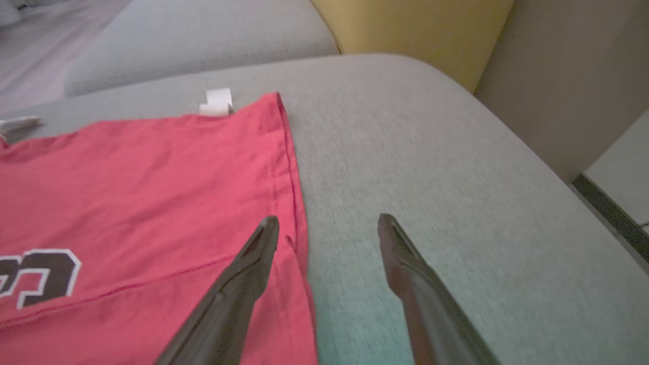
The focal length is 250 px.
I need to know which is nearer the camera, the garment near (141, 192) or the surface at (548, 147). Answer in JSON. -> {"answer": "garment near (141, 192)"}
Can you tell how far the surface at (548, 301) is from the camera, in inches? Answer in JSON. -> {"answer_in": 5.8}
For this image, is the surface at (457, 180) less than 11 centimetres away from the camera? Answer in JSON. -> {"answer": false}
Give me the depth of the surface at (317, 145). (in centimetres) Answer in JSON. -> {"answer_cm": 22.0}
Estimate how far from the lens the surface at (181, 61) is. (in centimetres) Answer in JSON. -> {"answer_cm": 44.7}
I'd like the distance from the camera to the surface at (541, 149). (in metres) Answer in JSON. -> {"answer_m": 0.522}
